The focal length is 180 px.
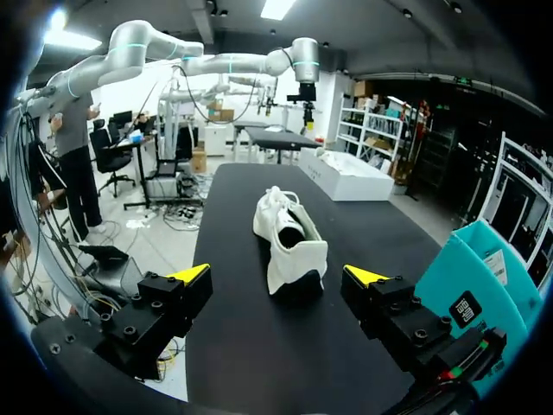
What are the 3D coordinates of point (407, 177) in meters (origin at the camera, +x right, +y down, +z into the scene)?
(2.593, -0.532, 2.978)

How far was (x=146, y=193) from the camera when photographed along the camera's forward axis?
1631 mm

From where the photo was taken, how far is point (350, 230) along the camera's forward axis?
465mm

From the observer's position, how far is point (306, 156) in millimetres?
825

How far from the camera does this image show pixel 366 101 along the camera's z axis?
3377mm

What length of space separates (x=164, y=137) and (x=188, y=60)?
1.563 meters

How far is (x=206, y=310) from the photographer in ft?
0.755

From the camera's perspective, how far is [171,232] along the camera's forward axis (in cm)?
145.4

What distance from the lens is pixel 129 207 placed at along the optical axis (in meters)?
1.641

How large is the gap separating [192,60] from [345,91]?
512.8 centimetres

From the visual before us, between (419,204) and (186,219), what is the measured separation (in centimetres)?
380.3

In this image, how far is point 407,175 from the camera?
2.951m

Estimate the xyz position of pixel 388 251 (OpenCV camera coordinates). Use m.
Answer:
(0.281, 0.119, 0.394)

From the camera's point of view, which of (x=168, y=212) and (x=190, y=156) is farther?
(x=190, y=156)

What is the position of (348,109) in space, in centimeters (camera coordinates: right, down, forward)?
(187.8, -252.1, 414.6)

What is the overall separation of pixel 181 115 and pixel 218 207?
14.687 ft

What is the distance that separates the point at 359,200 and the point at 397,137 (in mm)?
3060

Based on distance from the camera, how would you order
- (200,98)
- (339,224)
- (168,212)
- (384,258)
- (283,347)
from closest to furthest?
(283,347)
(384,258)
(339,224)
(200,98)
(168,212)

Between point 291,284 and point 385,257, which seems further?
point 385,257

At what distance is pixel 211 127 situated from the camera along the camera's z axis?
11.159 ft

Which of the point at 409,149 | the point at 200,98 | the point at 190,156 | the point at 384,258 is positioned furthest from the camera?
the point at 409,149

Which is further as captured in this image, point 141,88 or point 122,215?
point 141,88

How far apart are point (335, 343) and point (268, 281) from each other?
15.4 centimetres
